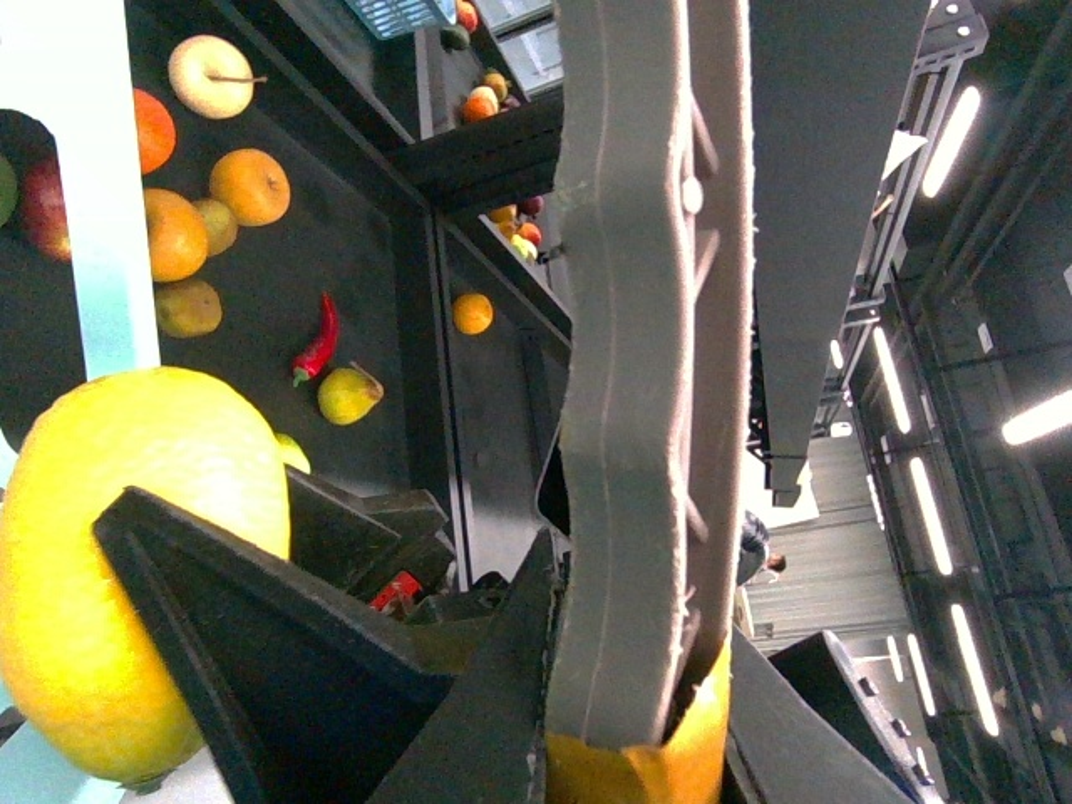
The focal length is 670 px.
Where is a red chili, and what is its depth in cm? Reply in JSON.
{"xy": [319, 352], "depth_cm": 80.6}
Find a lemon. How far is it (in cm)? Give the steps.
Location: (347, 392)
Endpoints: (324, 417), (367, 374)
Span in pixels = sqrt((367 - 324)^2 + (417 - 374)^2) = 61 px
Real span: about 7.2 cm
Depth = focal length * real span / span in pixels = 670 * 7.2 / 61 = 79.1 cm
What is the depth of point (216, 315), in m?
0.633
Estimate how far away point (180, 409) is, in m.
0.137
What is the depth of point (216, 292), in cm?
68.7
